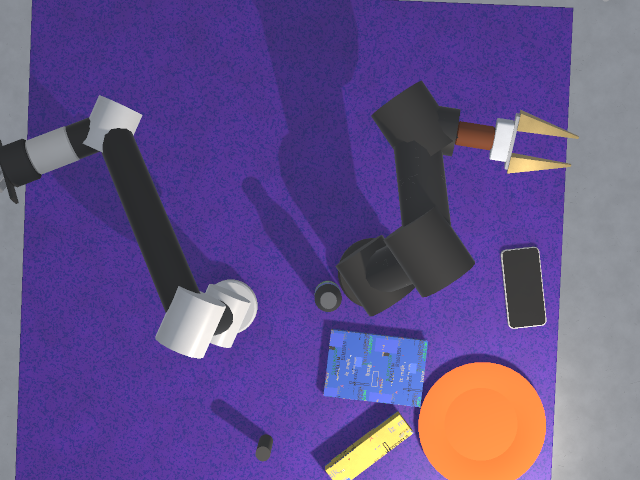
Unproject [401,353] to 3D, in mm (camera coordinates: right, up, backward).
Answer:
(162, -226, -1556)

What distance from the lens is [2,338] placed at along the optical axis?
7.344 feet

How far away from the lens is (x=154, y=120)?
1.566 m

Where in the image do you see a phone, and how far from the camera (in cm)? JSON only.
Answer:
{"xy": [523, 287], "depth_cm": 156.4}

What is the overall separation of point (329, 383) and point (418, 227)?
1.503 ft

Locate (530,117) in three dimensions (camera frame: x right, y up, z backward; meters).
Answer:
(0.346, 0.202, -1.286)

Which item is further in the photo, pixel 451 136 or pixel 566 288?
pixel 566 288

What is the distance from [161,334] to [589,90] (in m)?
1.551

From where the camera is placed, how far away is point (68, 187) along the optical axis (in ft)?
5.145

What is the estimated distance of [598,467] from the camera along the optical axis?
7.369 feet

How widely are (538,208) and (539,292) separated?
0.552 feet

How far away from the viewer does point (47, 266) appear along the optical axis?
5.154 feet

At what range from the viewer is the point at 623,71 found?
2226 millimetres

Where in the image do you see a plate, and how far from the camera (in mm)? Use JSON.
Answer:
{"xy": [482, 423], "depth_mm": 1573}

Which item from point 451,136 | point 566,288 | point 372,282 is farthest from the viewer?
point 566,288

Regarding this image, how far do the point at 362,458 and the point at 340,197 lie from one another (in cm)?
51.8

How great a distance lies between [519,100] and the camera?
156.6cm

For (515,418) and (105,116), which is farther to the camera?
(515,418)

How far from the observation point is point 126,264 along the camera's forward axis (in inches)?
61.85
